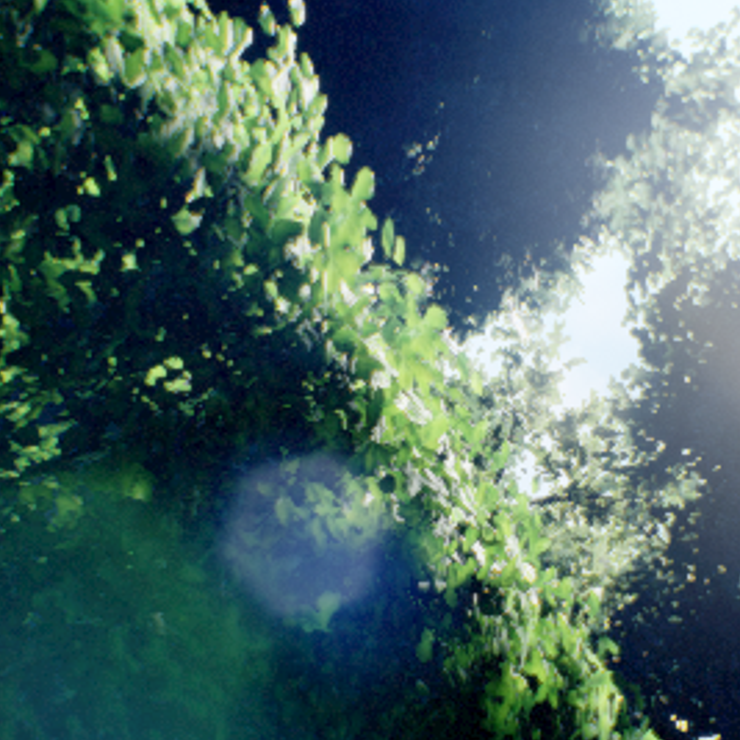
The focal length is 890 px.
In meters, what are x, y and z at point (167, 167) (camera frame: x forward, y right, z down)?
(1.84, -0.39, -0.39)

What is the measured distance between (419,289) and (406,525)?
2.17ft

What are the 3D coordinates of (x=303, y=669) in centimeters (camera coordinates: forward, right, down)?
(239, -18, 82)

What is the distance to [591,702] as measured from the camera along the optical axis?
303 cm

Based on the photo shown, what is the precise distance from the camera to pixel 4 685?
2051 millimetres

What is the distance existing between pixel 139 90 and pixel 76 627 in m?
1.38

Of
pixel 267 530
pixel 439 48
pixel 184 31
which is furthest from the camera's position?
pixel 439 48

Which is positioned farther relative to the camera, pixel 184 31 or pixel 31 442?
pixel 31 442

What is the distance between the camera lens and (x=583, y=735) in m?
3.00

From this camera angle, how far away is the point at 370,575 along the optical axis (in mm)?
2383

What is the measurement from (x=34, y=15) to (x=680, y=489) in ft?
102

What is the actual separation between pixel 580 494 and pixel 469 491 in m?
57.1

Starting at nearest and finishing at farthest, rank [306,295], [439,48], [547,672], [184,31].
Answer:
1. [184,31]
2. [306,295]
3. [547,672]
4. [439,48]

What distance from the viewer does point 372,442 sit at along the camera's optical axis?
2.15 meters

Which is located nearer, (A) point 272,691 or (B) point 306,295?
(B) point 306,295

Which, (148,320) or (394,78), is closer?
(148,320)

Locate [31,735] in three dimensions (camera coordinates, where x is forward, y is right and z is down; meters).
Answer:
(2.24, -0.83, 0.92)

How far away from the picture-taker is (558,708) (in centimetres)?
290

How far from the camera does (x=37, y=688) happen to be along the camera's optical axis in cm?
224

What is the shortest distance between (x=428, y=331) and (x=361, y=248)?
0.99 ft

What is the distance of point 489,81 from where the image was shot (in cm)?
3622

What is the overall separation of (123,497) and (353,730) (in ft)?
2.77

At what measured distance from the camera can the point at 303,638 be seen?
240 cm
